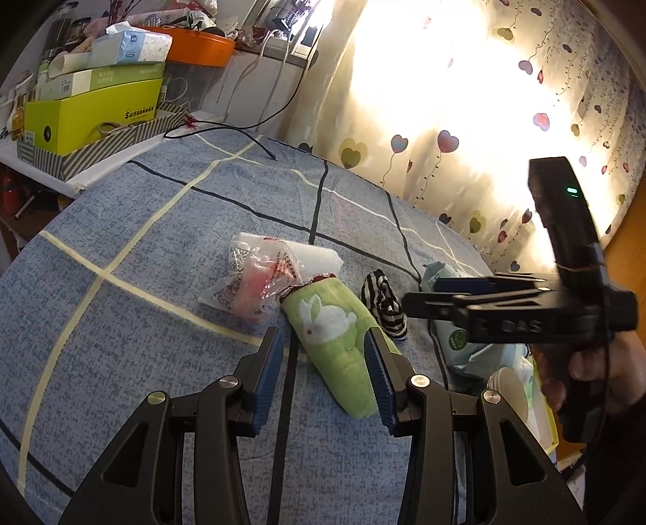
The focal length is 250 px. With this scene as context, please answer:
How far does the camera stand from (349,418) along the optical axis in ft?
0.513

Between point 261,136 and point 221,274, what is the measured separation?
414 mm

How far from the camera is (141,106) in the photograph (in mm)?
301

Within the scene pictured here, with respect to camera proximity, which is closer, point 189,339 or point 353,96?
point 189,339

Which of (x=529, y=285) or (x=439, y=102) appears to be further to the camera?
(x=439, y=102)

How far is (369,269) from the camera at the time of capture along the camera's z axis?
29.7cm

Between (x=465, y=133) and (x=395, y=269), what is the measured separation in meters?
0.534

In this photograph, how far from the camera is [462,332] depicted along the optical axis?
23.5 cm

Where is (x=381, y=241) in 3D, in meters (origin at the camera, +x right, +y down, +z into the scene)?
(0.091, -0.045, 0.363)

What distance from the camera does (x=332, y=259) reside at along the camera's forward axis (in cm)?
23.7

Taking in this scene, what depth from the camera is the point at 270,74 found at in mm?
481

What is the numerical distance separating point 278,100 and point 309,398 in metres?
0.657

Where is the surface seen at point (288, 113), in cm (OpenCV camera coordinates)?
(-7.7, -36.3, 48.7)

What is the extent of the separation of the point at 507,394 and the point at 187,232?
342mm

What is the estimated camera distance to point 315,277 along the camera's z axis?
0.196m

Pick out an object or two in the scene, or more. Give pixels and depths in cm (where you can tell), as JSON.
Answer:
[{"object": "crumpled clear plastic bag", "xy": [250, 278]}, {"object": "orange tub", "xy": [201, 48]}, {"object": "lime-green box", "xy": [92, 114]}, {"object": "rolled green towel", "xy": [335, 334], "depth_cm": 17.2}, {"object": "heart-print curtain", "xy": [484, 121], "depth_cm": 49.9}]

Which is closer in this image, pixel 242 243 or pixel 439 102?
pixel 242 243

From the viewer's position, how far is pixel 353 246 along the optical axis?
1.018 feet
